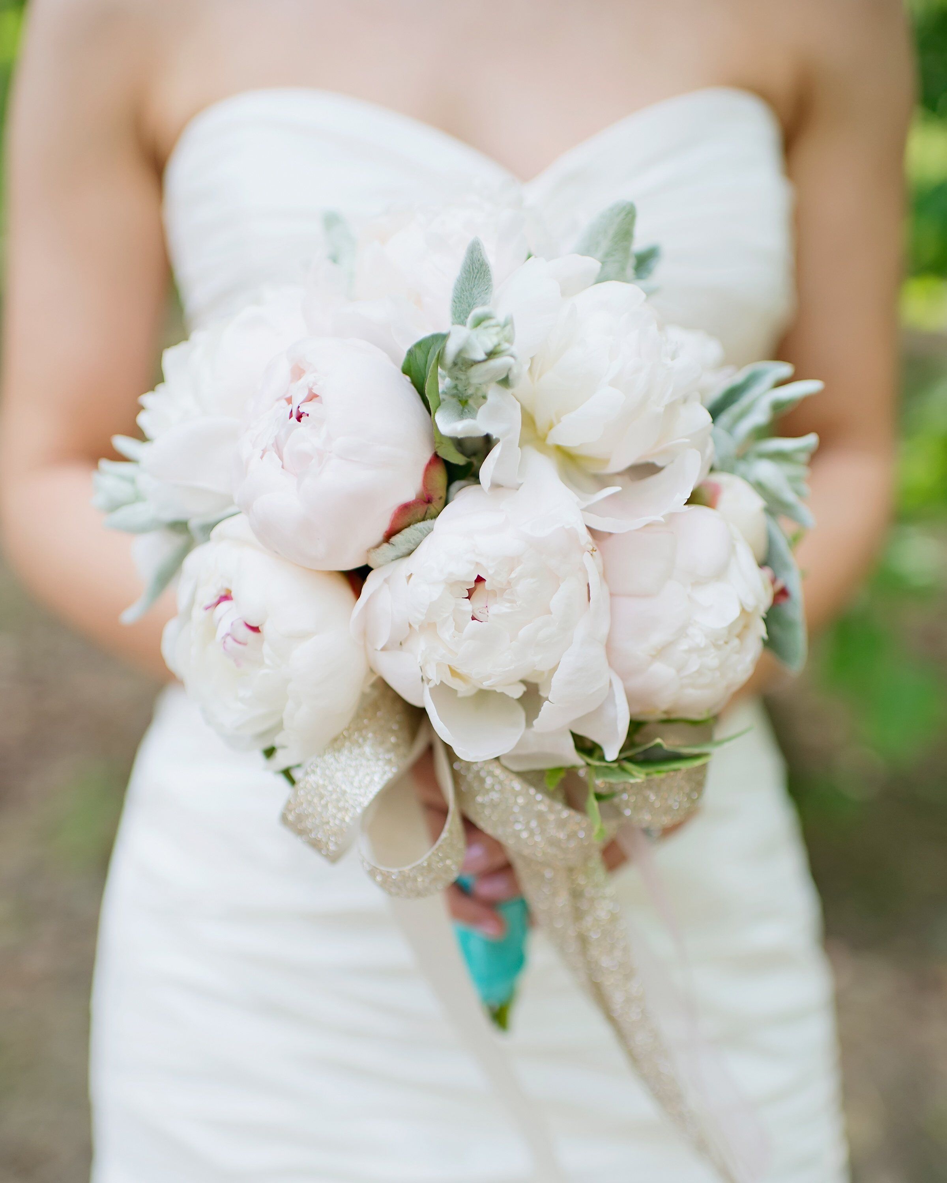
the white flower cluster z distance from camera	59.4 centimeters
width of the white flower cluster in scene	23.7 centimeters
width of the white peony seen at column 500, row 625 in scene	9.9 centimeters
